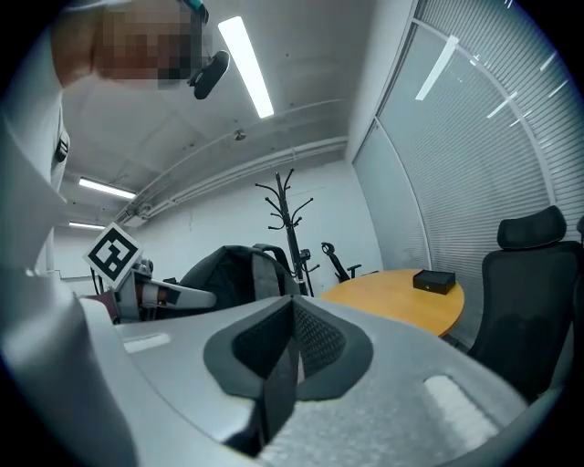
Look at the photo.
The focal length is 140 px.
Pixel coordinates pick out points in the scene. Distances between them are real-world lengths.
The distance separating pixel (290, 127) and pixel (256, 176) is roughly 1.1 m.
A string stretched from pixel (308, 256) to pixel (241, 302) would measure 1.6 m.
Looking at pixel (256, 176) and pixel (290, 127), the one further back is pixel (256, 176).
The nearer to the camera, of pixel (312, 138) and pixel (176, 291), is pixel (176, 291).
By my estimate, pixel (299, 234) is 2.4 m from the camera.
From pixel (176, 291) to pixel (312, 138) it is 2.8 m.
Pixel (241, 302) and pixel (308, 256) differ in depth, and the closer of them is pixel (241, 302).
